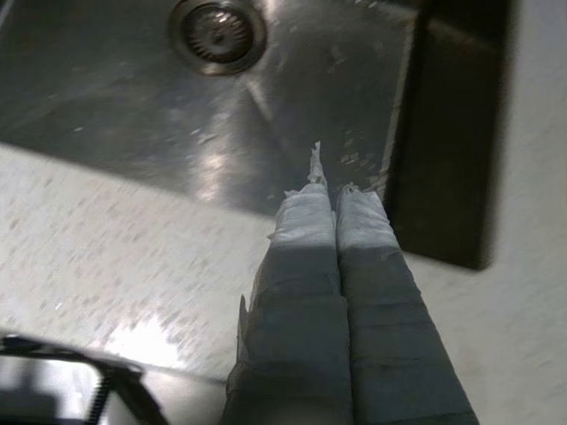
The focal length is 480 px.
the sink at x=116, y=112 depth from viewpoint: 52.8 cm.
the spot at x=108, y=349 camera depth: 26.1 cm.
the desk at x=27, y=246 z-depth: 26.8 cm.
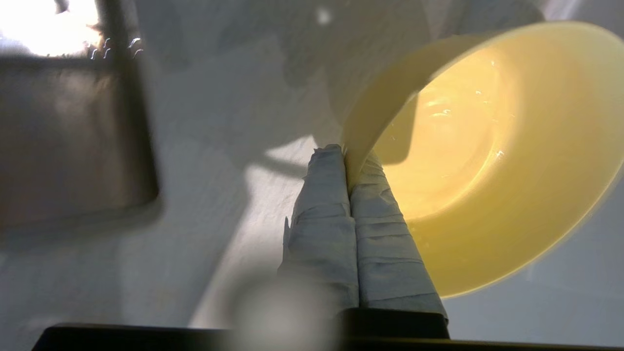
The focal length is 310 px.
the tilted yellow-green bowl at x=487, y=161 depth from viewpoint: 17.7 cm.
the spot at x=126, y=130 camera depth: 15.0 cm.
the spot at x=516, y=227 z-depth: 16.9 cm.
